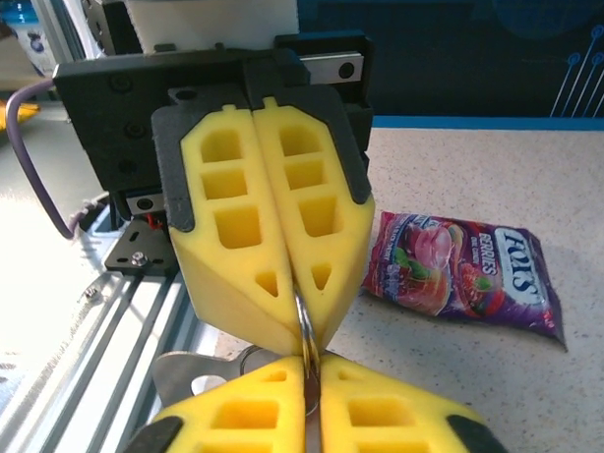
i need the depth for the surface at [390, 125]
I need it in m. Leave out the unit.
0.638
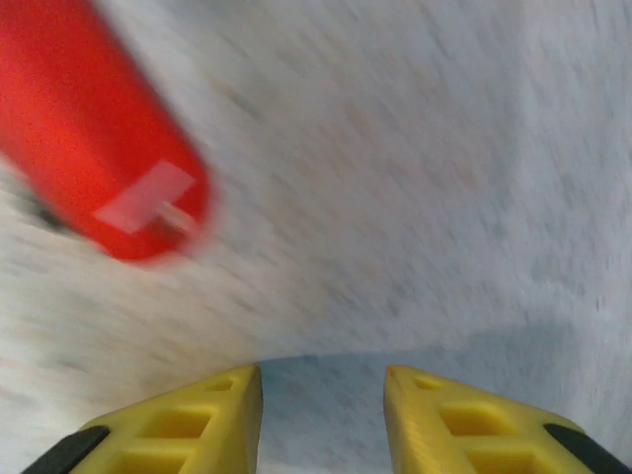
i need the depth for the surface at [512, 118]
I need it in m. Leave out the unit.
0.101
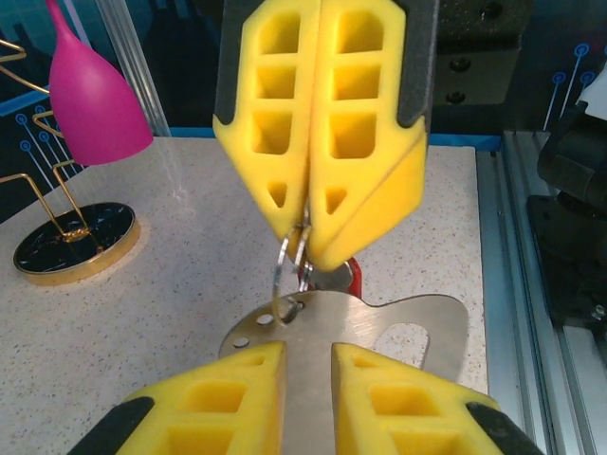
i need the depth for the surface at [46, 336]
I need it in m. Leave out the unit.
0.384
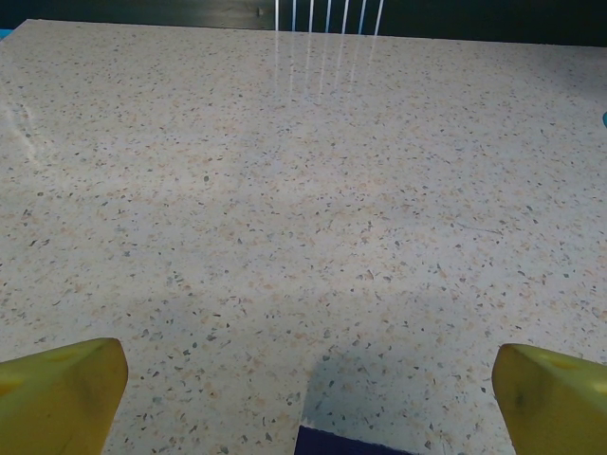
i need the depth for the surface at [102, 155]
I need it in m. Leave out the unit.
0.249
